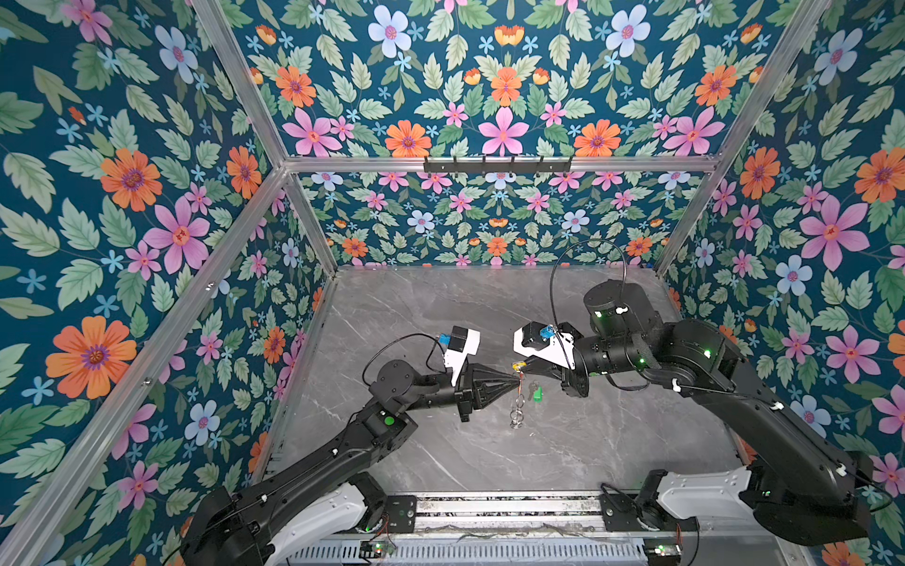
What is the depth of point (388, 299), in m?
1.15
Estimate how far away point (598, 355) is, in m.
0.48
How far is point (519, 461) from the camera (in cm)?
83.2
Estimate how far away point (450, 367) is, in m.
0.57
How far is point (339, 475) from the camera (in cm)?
50.8
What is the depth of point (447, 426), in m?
0.88
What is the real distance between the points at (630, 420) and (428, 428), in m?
0.52
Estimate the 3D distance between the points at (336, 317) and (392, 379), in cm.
66.6
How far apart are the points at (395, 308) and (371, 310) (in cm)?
7.8
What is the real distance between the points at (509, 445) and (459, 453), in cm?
12.6
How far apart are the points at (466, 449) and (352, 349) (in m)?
0.45
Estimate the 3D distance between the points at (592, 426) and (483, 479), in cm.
30.7
